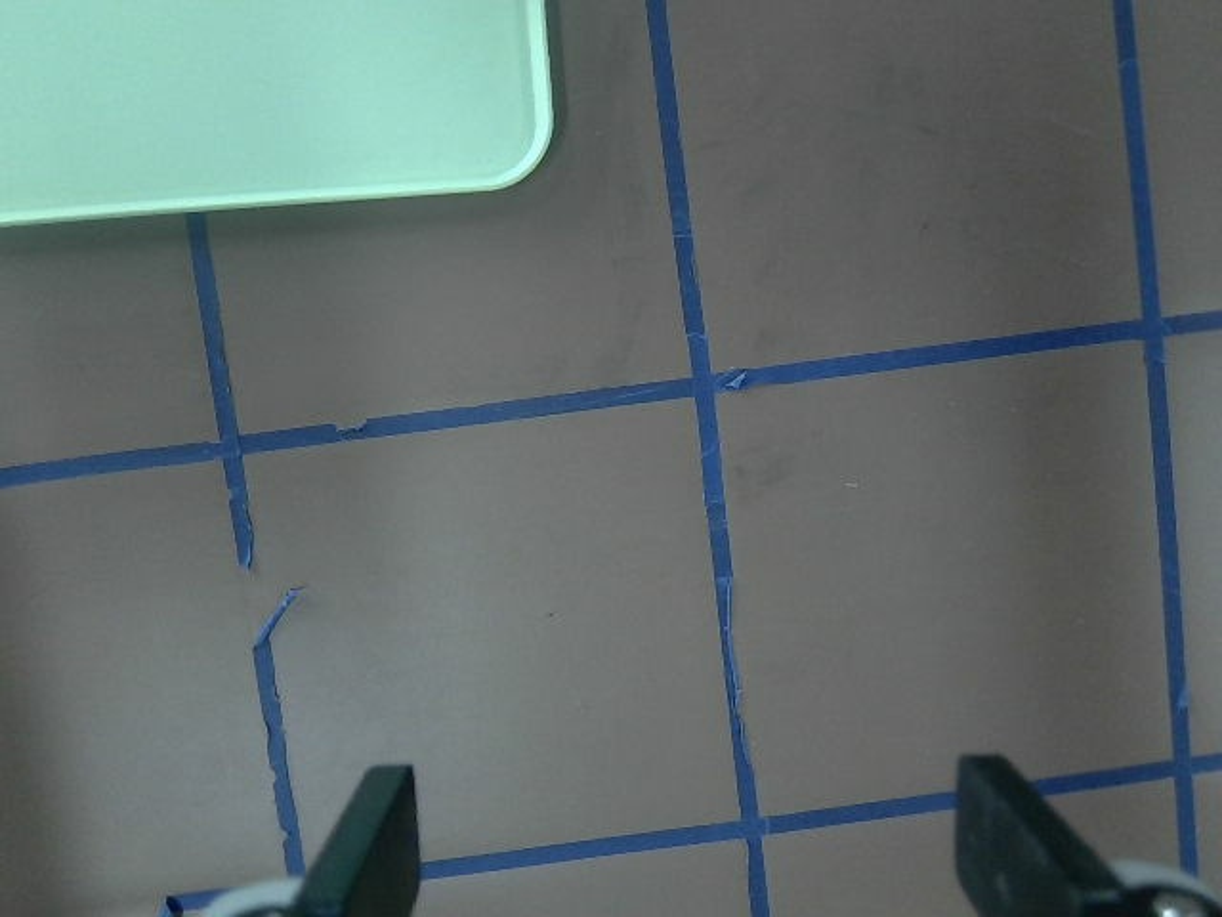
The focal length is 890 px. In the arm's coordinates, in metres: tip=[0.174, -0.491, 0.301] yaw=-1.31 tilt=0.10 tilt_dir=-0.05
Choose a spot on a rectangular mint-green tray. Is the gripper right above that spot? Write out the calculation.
Rectangular mint-green tray: pixel (142, 106)
Spot straight below the gripper: (626, 566)
Offset right in the picture: about -0.234 m
Offset up in the picture: about 0.236 m
Picture right, in the arm's axes = (cos(yaw), sin(yaw)) = (cos(-1.31), sin(-1.31)) = (0.258, -0.966)
Picture up, in the arm's axes = (-sin(yaw), cos(yaw)) = (0.966, 0.258)
Move = offset right * picture right + offset up * picture up = -0.234 * (0.258, -0.966) + 0.236 * (0.966, 0.258) = (0.168, 0.287) m
Target = tip + move = (0.174, -0.491) + (0.168, 0.287) = (0.342, -0.204) m
Length of the move = sqrt(0.168^2 + 0.287^2) = 0.333 m
Lined up (within 0.02 m)? 0.333 >= 0.02, so no
